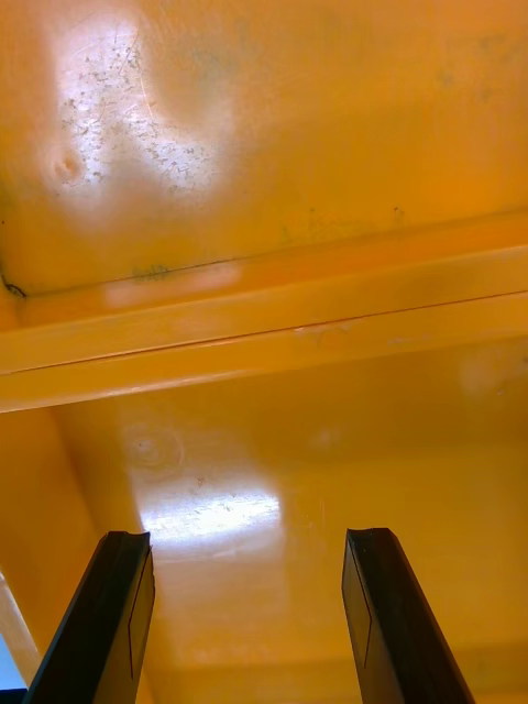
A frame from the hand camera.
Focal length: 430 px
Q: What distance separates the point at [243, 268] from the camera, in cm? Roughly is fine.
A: 19 cm
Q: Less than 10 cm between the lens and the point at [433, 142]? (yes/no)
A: no
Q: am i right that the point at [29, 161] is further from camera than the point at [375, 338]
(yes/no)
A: yes
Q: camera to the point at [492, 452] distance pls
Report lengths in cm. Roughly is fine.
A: 23 cm
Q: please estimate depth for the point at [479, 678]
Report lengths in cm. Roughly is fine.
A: 28 cm
